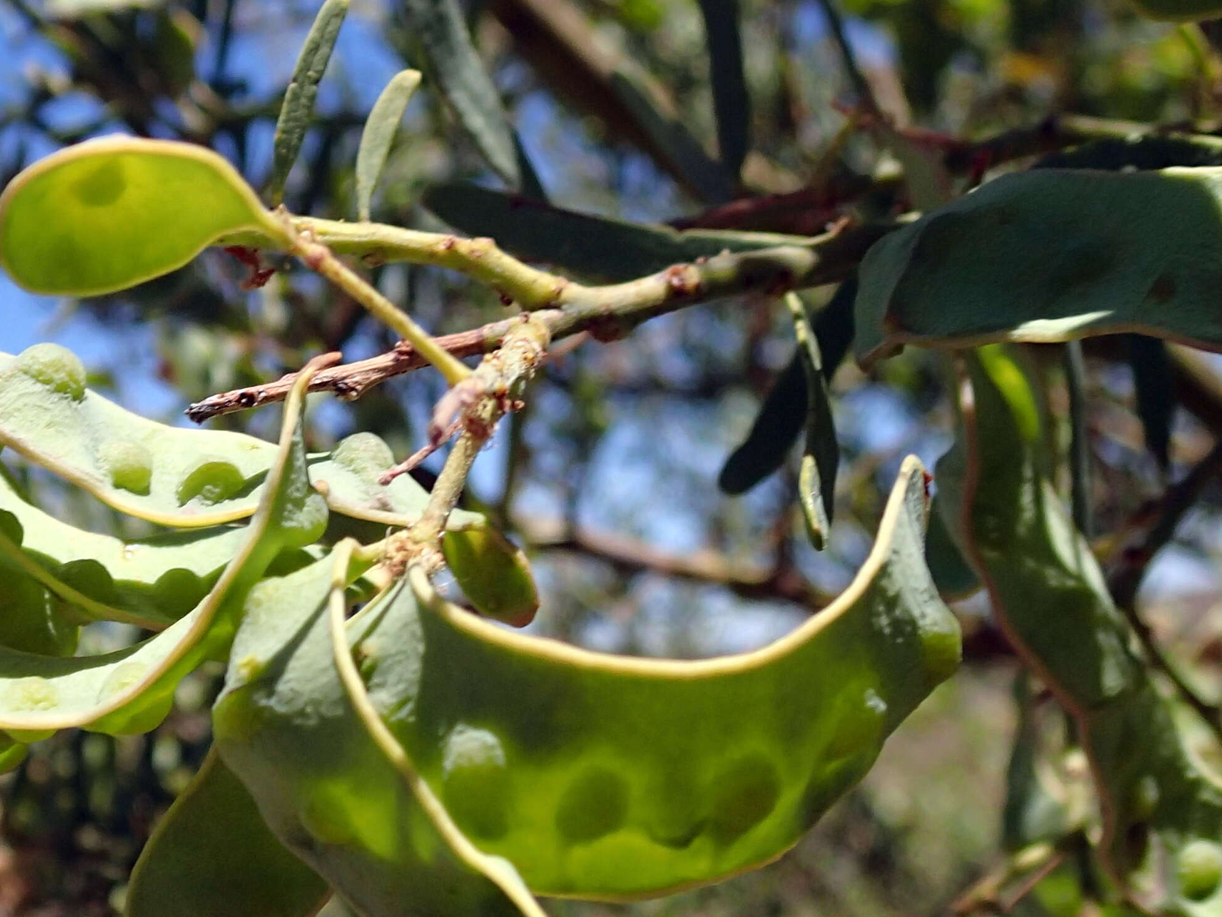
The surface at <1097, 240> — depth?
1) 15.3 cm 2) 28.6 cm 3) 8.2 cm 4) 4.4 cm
1
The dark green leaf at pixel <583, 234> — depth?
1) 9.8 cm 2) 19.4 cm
2
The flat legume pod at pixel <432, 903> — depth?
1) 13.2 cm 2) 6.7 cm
1
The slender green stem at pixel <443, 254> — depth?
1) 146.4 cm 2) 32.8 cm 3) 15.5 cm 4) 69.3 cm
3
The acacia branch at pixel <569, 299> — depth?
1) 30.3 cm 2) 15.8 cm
2
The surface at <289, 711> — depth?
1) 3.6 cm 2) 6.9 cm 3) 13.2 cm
3
